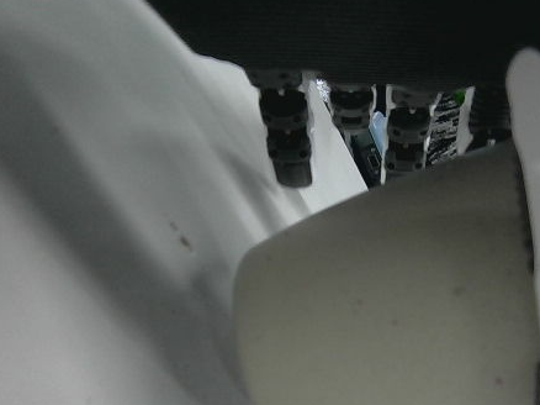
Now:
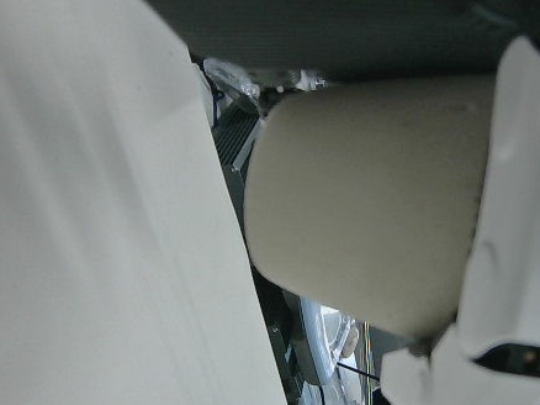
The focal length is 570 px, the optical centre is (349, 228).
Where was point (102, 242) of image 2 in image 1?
hidden
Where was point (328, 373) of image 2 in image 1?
hidden
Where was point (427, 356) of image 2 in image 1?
on the gripper
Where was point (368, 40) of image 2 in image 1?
on the gripper
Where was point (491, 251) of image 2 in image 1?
moved
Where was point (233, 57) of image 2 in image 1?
on the gripper
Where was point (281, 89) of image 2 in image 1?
on the gripper
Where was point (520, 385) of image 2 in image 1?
on the gripper
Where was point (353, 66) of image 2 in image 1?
on the gripper
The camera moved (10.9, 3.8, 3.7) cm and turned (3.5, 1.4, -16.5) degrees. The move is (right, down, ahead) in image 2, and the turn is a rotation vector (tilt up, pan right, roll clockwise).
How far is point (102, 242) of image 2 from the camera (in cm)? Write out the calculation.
In image 1: hidden, so can't triangulate
Depth by eye: about 28.9 cm
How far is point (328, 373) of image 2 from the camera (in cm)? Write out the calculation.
In image 1: hidden, so can't triangulate
Depth by eye: about 64.9 cm
